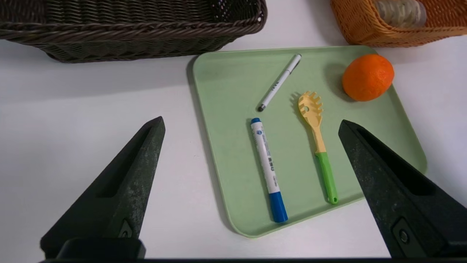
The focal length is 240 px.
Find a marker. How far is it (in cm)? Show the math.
Pixel: (279, 214)
Edge pixels: (253, 118), (281, 222)
Size in pixels = sqrt((281 - 253)^2 + (222 - 118)^2) = 108 px
Real size ≈ 14.5 cm
Distance = focal length * real size / size in pixels = 240 * 14.5 / 108 = 32.2 cm
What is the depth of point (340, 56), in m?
0.453
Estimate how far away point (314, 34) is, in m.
0.454
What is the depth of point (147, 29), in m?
0.240
